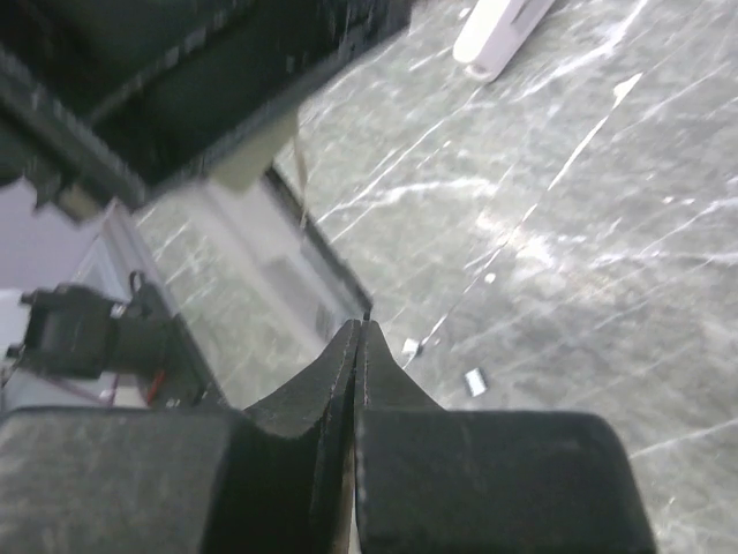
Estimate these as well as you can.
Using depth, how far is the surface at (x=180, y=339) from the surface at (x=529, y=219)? 39.4 cm
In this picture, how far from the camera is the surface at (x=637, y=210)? The depth is 28.9 cm.
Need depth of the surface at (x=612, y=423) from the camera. The surface at (x=612, y=423) sits about 26.4 cm away.
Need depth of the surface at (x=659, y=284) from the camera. About 27.0 cm.
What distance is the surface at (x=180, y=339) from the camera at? Around 50.8 cm.
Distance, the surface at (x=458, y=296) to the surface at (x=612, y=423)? The distance is about 13.1 cm.
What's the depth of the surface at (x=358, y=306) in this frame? About 19.3 cm from the camera.
